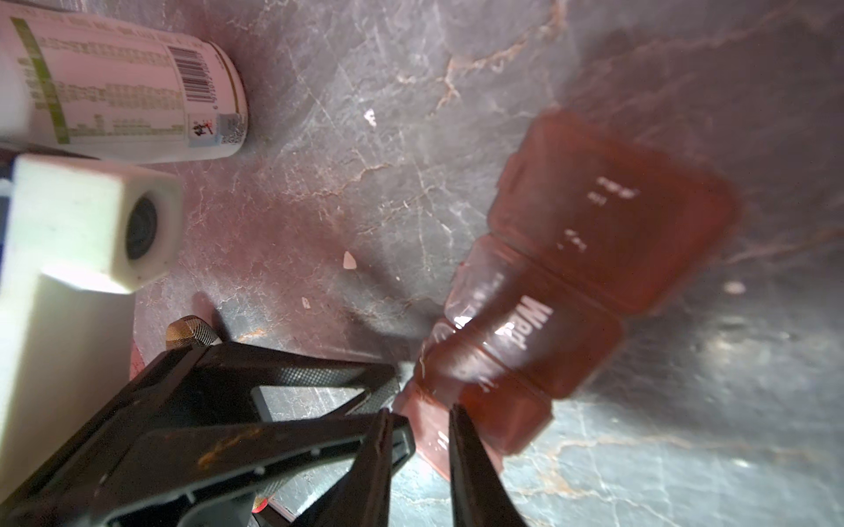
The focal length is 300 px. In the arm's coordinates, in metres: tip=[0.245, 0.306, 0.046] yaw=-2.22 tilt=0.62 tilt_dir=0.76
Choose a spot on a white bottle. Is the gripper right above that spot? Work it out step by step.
White bottle: at (122, 86)
Going straight down, the gripper lands at: (427, 408)
Error right in the picture ≈ -0.122 m
Error up in the picture ≈ 0.096 m
Picture right, in the arm's axes = (cos(yaw), sin(yaw)) = (cos(-2.22), sin(-2.22)) = (-0.605, -0.797)
Picture up, in the arm's axes = (-sin(yaw), cos(yaw)) = (0.797, -0.605)
Move = error right * picture right + error up * picture up = -0.122 * (-0.605, -0.797) + 0.096 * (0.797, -0.605) = (0.150, 0.039) m
Target = tip + move = (0.245, 0.306) + (0.150, 0.039) = (0.395, 0.345) m
Distance to move = sqrt(0.150^2 + 0.039^2) = 0.155 m
Lined up (within 0.02 m)? 0.155 >= 0.02, so no
